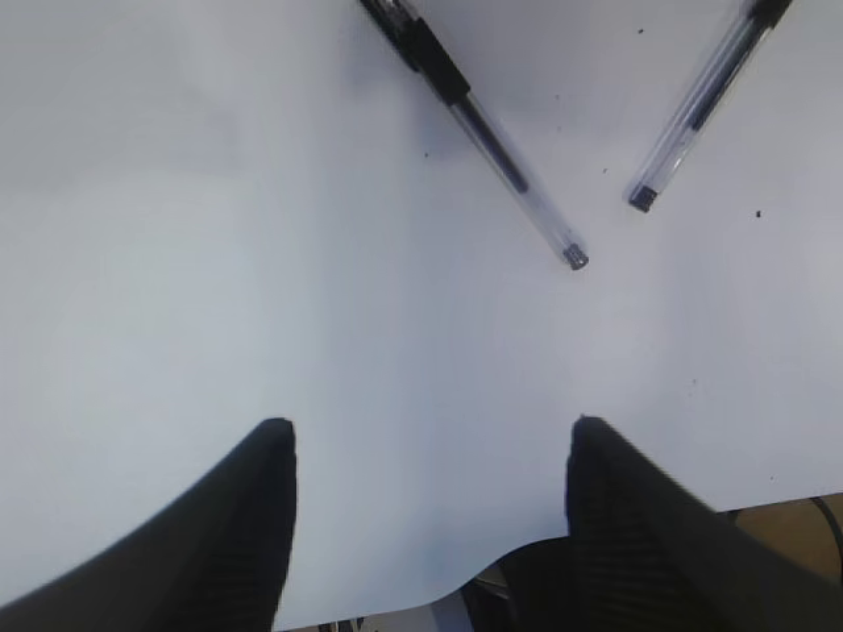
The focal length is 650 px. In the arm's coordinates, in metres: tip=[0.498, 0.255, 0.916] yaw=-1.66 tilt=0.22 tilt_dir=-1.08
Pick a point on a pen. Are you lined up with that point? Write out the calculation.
Pen: at (408, 32)
Spot straight below the gripper: (365, 287)
Gap right in the picture ≈ 0.016 m
Gap up in the picture ≈ 0.093 m
Picture right, in the arm's axes = (cos(yaw), sin(yaw)) = (cos(-1.66), sin(-1.66)) = (-0.089, -0.996)
Picture up, in the arm's axes = (-sin(yaw), cos(yaw)) = (0.996, -0.089)
Move = gap right × picture right + gap up × picture up = 0.016 × (-0.089, -0.996) + 0.093 × (0.996, -0.089) = (0.091, -0.024) m
Target = tip + move = (0.498, 0.255) + (0.091, -0.024) = (0.589, 0.231) m
Length of the move = √(0.091² + (-0.024)²) = 0.094 m
Lined up (within 0.02 m)? 0.094 ≥ 0.02, so no
